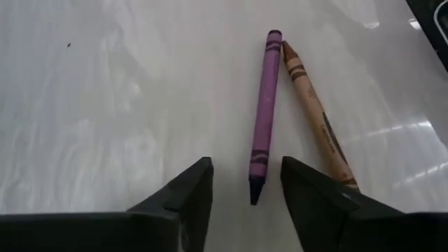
1. Would cropping away the left half of this picture keep the brown crayon at column 318, row 122 in view?
Options: yes | no
yes
2. Is the brown crayon at column 318, row 122 closer to the image's right edge than to its left edge?
Options: yes | no
yes
